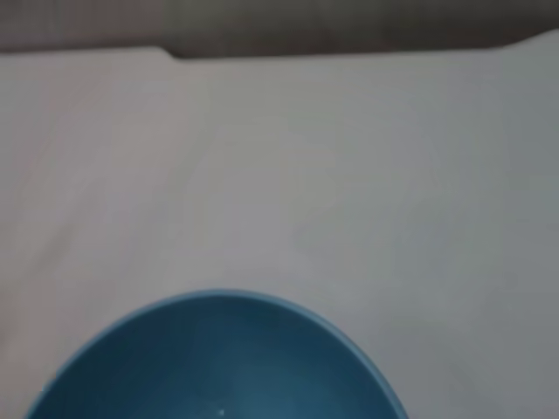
Question: Between point 268,229 and point 98,121, which is further from where the shot was taken?
Answer: point 98,121

Question: Can you tell me whether point 15,180 or point 392,121 is closer to the camera?
Answer: point 392,121

Question: How far is point 502,97 located from point 268,229?
Answer: 19.1 cm

